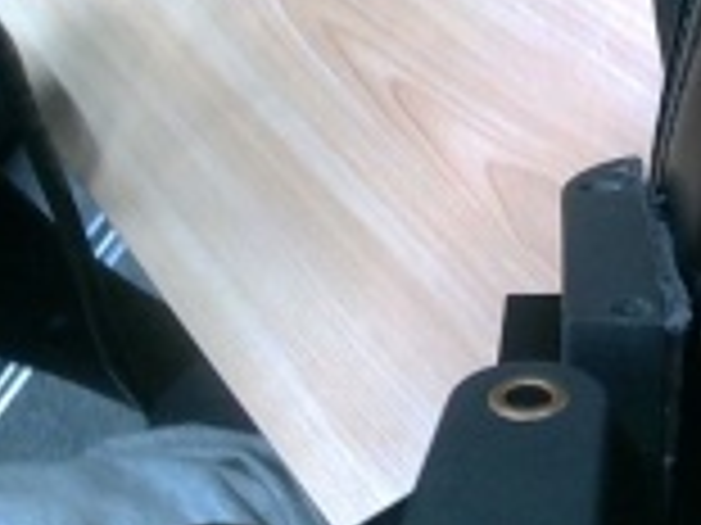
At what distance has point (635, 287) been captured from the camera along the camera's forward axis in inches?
3.32

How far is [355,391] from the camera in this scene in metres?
0.356

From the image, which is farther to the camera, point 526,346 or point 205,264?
point 205,264

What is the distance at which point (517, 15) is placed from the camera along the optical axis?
1.146 ft

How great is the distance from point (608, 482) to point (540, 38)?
0.965 feet

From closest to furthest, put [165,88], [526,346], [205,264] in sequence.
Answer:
[526,346], [205,264], [165,88]

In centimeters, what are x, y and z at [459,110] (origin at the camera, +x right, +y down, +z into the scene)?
(4.0, -5.5, 35.6)

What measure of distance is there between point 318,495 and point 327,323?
0.060m

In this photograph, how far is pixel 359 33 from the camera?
0.395m

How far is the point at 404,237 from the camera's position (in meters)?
0.357

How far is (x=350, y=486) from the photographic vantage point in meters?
0.348

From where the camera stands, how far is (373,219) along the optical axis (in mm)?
369

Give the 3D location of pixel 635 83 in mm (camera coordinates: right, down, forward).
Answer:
(94, -59, 312)

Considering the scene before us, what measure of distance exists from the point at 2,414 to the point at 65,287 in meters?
1.048

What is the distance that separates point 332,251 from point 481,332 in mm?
75

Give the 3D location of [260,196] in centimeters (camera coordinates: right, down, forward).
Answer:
(-3.3, -2.7, 40.7)

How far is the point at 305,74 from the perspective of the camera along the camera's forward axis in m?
0.408

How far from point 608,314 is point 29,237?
1.569 feet

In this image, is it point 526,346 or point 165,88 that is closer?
point 526,346

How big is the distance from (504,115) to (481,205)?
3.4 cm

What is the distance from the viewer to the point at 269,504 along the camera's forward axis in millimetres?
391

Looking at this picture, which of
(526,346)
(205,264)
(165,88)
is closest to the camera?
(526,346)
